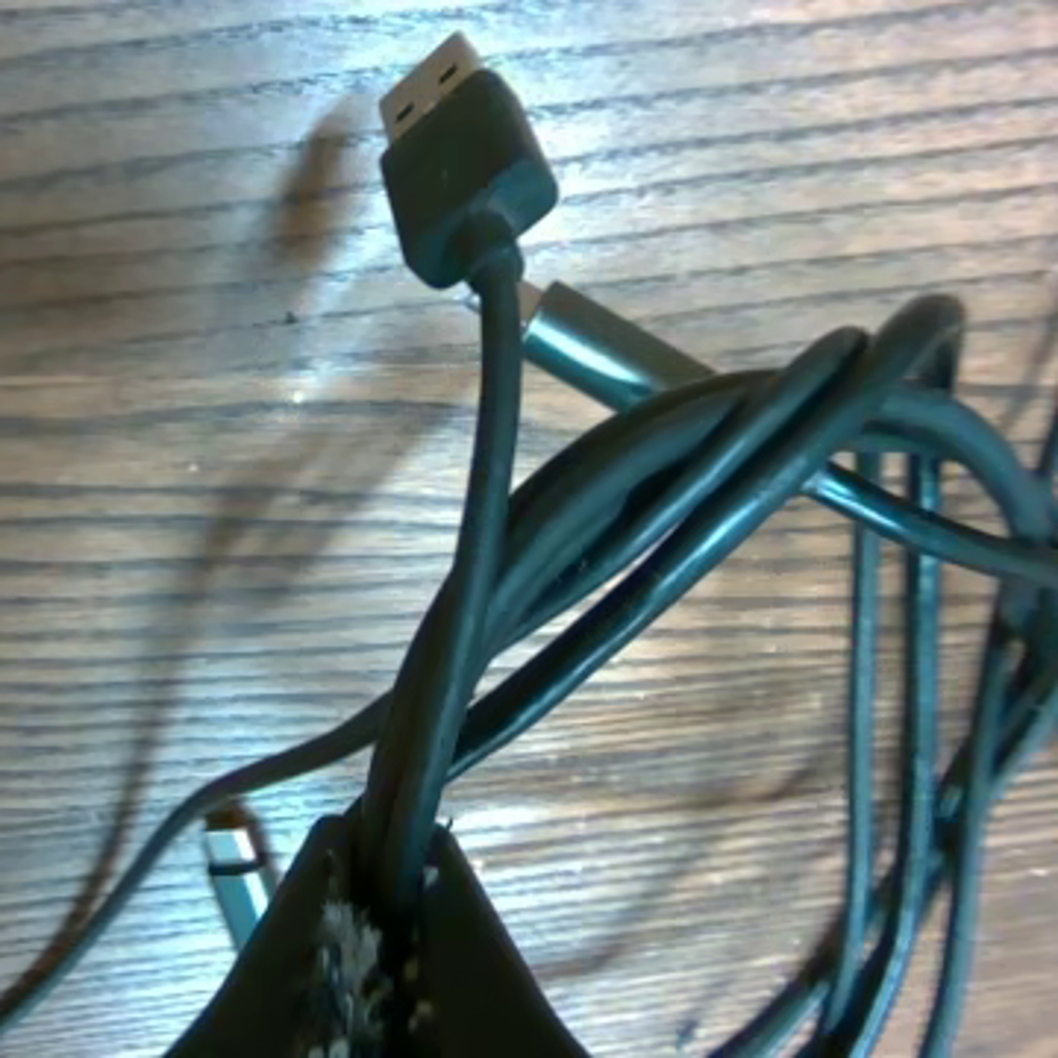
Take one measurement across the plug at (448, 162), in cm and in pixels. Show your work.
Actual size ≈ 1.4 cm
Edges: (389, 191), (527, 126)
Size in pixels = √((527 − 389)² + (191 − 126)²) = 153 px
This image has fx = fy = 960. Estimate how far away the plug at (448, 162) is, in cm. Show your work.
Distance = focal length × actual size / size in pixels = 960 × 1.4 / 153 = 8.8 cm
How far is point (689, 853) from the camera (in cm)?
19.0
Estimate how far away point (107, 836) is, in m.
0.16
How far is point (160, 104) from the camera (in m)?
0.13
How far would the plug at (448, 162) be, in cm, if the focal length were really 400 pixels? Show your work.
Distance = focal length × actual size / size in pixels = 400 × 1.4 / 153 = 3.7 cm
